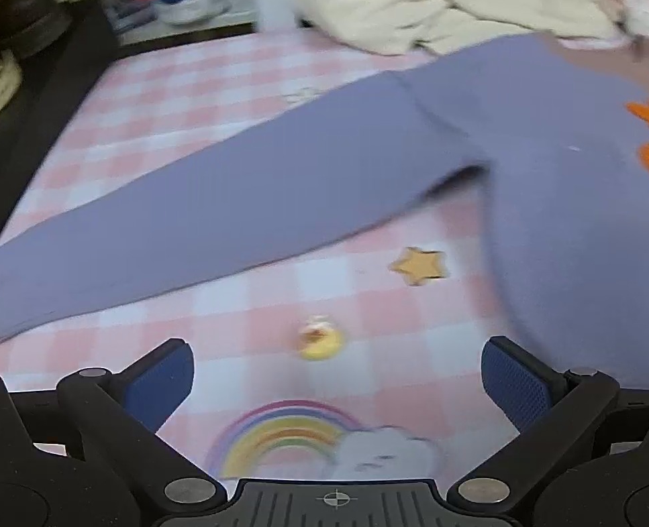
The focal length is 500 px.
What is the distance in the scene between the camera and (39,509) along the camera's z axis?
0.174 feet

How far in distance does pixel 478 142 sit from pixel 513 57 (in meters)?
0.136

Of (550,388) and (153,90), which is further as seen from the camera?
(153,90)

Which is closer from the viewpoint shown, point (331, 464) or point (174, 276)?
point (331, 464)

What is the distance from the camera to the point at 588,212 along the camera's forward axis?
9.69 inches

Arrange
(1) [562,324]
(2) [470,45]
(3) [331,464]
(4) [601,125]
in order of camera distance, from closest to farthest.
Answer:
(3) [331,464] < (1) [562,324] < (4) [601,125] < (2) [470,45]

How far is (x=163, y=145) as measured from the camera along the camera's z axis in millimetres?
347

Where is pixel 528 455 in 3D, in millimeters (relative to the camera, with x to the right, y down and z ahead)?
(31, 30, 69)

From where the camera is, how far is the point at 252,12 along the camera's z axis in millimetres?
533

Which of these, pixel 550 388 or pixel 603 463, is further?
pixel 550 388

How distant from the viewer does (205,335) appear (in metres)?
0.227

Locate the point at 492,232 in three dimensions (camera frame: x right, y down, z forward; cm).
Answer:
(8.5, -1.5, 24.4)

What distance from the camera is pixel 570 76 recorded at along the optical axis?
35.1 cm

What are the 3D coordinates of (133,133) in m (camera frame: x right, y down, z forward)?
(-0.152, -0.100, 0.366)

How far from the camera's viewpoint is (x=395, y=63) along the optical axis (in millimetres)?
406

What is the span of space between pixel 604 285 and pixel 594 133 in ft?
0.455

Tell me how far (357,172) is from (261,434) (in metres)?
0.167

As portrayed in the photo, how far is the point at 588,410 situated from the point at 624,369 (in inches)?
5.10

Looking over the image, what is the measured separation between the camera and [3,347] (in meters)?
0.228

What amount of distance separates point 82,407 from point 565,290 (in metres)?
0.204

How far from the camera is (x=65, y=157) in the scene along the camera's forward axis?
1.153 feet

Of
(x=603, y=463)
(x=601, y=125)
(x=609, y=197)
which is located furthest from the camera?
(x=601, y=125)

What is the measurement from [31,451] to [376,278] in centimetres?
19.2
